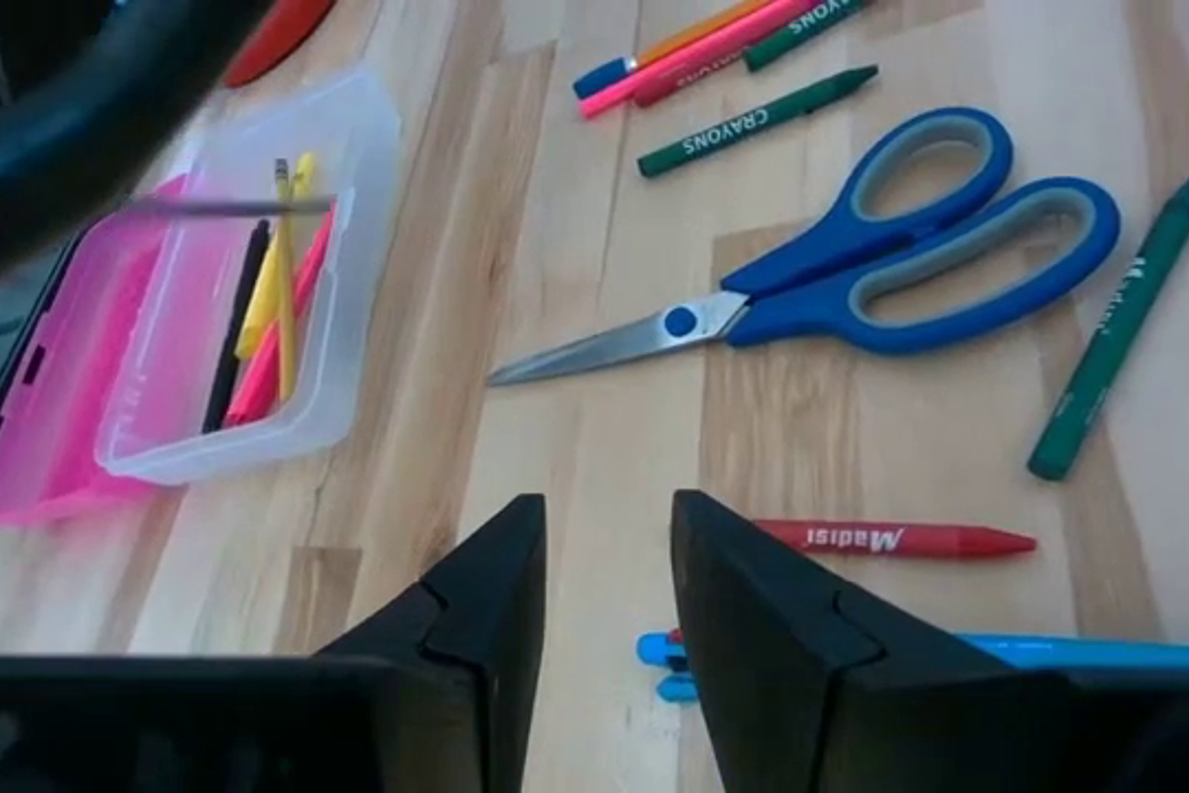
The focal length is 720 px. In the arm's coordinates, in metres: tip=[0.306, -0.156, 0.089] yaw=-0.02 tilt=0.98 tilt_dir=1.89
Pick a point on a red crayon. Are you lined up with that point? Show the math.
Red crayon: pixel (853, 538)
Spot straight below the gripper: (759, 655)
Gap right in the picture ≈ 0.029 m
Gap up in the picture ≈ 0.025 m
Picture right, in the arm's axes = (cos(yaw), sin(yaw)) = (cos(-0.02), sin(-0.02)) = (1.000, -0.020)
Picture up, in the arm's axes = (-sin(yaw), cos(yaw)) = (0.020, 1.000)
Move = gap right × picture right + gap up × picture up = 0.029 × (1.000, -0.020) + 0.025 × (0.020, 1.000) = (0.030, 0.024) m
Goal = tip + move = (0.306, -0.156) + (0.030, 0.024) = (0.336, -0.132) m
Length of the move = √(0.030² + 0.024²) = 0.038 m
Lined up (within 0.02 m)? 0.038 ≥ 0.02, so no
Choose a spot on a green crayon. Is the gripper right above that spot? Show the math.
Green crayon: pixel (1082, 399)
Spot straight below the gripper: (759, 655)
Gap right in the picture ≈ 0.087 m
Gap up in the picture ≈ 0.049 m
Picture right, in the arm's axes = (cos(yaw), sin(yaw)) = (cos(-0.02), sin(-0.02)) = (1.000, -0.020)
Picture up, in the arm's axes = (-sin(yaw), cos(yaw)) = (0.020, 1.000)
Move = gap right × picture right + gap up × picture up = 0.087 × (1.000, -0.020) + 0.049 × (0.020, 1.000) = (0.088, 0.047) m
Goal = tip + move = (0.306, -0.156) + (0.088, 0.047) = (0.394, -0.109) m
Length of the move = √(0.088² + 0.047²) = 0.100 m
Lined up (within 0.02 m)? 0.100 ≥ 0.02, so no
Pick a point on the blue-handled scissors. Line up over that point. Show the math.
Blue-handled scissors: pixel (862, 256)
Spot straight below the gripper: (759, 655)
Gap right in the picture ≈ 0.050 m
Gap up in the picture ≈ 0.108 m
Picture right, in the arm's axes = (cos(yaw), sin(yaw)) = (cos(-0.02), sin(-0.02)) = (1.000, -0.020)
Picture up, in the arm's axes = (-sin(yaw), cos(yaw)) = (0.020, 1.000)
Move = gap right × picture right + gap up × picture up = 0.050 × (1.000, -0.020) + 0.108 × (0.020, 1.000) = (0.052, 0.107) m
Goal = tip + move = (0.306, -0.156) + (0.052, 0.107) = (0.358, -0.049) m
Length of the move = √(0.052² + 0.107²) = 0.119 m
Lined up to begin with (within 0.02 m)? 0.119 ≥ 0.02, so no
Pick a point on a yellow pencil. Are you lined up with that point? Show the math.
Yellow pencil: pixel (280, 168)
Spot straight below the gripper: (759, 655)
Gap right in the picture ≈ -0.228 m
Gap up in the picture ≈ 0.292 m
Picture right, in the arm's axes = (cos(yaw), sin(yaw)) = (cos(-0.02), sin(-0.02)) = (1.000, -0.020)
Picture up, in the arm's axes = (-sin(yaw), cos(yaw)) = (0.020, 1.000)
Move = gap right × picture right + gap up × picture up = -0.228 × (1.000, -0.020) + 0.292 × (0.020, 1.000) = (-0.222, 0.297) m
Goal = tip + move = (0.306, -0.156) + (-0.222, 0.297) = (0.084, 0.141) m
Length of the move = √((-0.222)² + 0.297²) = 0.371 m
Lined up (within 0.02 m)? 0.371 ≥ 0.02, so no
